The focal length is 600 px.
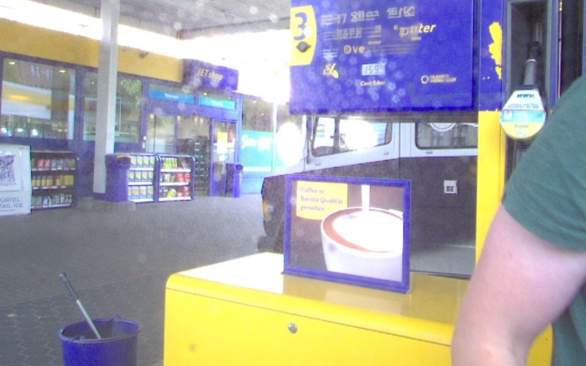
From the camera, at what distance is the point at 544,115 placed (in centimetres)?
117

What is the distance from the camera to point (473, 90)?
1.20 meters

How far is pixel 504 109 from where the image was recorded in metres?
1.17

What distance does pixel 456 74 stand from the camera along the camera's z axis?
1.22 metres

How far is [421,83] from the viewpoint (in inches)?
48.9

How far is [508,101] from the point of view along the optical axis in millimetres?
1194

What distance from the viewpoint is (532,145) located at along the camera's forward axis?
114 centimetres

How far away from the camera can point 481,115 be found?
1.22 metres

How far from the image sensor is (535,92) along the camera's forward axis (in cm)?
115
